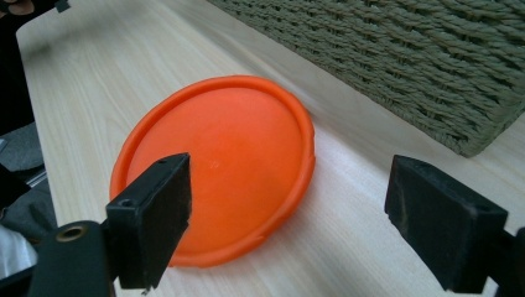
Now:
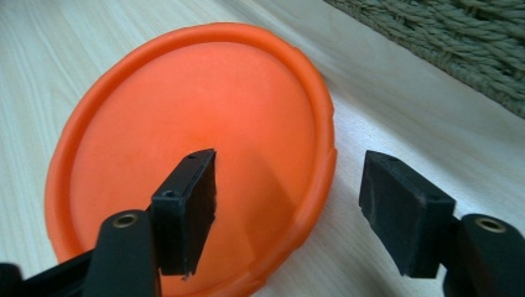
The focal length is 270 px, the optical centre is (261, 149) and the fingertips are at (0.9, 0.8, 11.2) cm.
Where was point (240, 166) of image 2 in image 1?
[249, 171]
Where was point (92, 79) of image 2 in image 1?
[140, 112]
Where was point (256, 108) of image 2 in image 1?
[262, 131]
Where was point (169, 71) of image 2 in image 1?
[200, 106]
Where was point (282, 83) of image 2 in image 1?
[280, 114]
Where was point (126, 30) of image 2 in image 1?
[166, 77]
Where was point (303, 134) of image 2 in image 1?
[294, 147]
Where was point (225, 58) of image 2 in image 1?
[241, 98]
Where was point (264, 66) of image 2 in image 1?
[268, 103]
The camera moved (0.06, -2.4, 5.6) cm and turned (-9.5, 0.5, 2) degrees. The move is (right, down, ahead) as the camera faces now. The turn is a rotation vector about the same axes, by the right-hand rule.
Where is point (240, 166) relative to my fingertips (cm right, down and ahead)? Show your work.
In image 1: (249, 171)
Lens distortion: small
With the camera's turn undone = (249, 171) rotated by (9.5, -0.5, -2) degrees = (247, 127)
Shift in y = 127 - 166 = -39 px
Pixels from centre = 127 - 149 = -22 px
Depth = (focal length · move down - pixels from centre · move ahead) / shift = (270 · (-2.4) - (-22) · 5.6) / (-39) = (-648 - (-123.2)) / (-39) = -524.8 / (-39) = 13.5 cm
Right of the camera = (x - centre x) · depth / focal length = (240 - 261) · 13.5 / 270 = -1.1 cm
Down from the camera = (y - centre y) · depth / focal length = (166 - 149) · 13.5 / 270 = 0.8 cm
From the fingertips = (right, down, depth) - fingertips = (-1.1, 0.8, 13.5) - (0.9, 0.8, 11.2) = (-2.0, 0.0, 2.3) cm
Would the fingertips close on that exact spot? no
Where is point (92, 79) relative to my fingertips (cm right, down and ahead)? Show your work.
In image 1: (140, 112)
Lens distortion: small
With the camera's turn undone = (140, 112) rotated by (9.5, -0.5, -2) degrees = (131, 69)
Shift in x = 131 - 92 = 39 px
Pixels from centre = 131 - 261 = -130 px
Depth = (focal length · move right - pixels from centre · move ahead) / shift = (270 · 0.06 - (-130) · 5.6) / 39 = (16.2 - (-728)) / 39 = 744.2 / 39 = 19.1 cm
Right of the camera ≈ -12.1 cm
Down from the camera ≈ -5.0 cm
From the fingertips = (right, down, depth) - fingertips = (-12.1, -5.0, 19.1) - (0.9, 0.8, 11.2) = (-13.0, -5.8, 7.9) cm
Would the fingertips close on that exact spot? no
